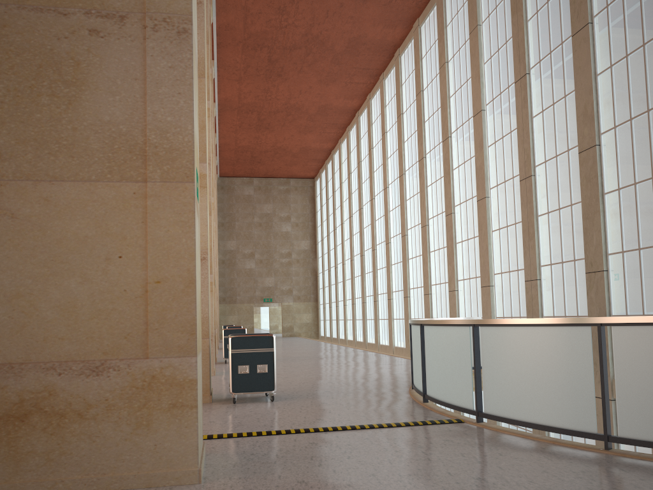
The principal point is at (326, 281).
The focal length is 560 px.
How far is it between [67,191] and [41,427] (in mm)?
2674

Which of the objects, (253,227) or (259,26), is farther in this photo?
(253,227)

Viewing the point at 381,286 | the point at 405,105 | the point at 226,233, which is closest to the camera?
the point at 405,105

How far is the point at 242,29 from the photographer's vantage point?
30.1 m

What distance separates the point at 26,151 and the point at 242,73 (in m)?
31.2

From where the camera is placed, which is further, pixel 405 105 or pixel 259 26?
pixel 405 105

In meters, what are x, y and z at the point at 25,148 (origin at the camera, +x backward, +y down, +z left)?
(-6.46, -1.52, 3.45)

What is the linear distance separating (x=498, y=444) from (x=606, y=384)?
65.8 inches

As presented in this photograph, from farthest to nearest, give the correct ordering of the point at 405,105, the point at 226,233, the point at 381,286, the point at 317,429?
the point at 226,233
the point at 381,286
the point at 405,105
the point at 317,429

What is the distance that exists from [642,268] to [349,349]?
20.3m

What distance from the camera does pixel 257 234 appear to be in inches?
2399

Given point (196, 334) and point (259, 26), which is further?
point (259, 26)

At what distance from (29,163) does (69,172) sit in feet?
1.43

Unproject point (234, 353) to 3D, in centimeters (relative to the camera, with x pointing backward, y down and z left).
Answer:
(-1273, 160, 208)

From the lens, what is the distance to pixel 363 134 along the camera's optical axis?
41376 mm

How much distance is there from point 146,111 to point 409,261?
85.3ft

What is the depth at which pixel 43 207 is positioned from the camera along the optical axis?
21.2 feet

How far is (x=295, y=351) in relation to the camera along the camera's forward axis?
32.5 m

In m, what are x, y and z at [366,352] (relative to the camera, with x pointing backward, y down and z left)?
(-30.02, 3.75, -2.15)

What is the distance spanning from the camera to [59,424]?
6.29 m

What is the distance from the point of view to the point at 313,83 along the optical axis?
3726 cm

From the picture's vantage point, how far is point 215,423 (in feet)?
33.7

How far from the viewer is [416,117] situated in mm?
30359
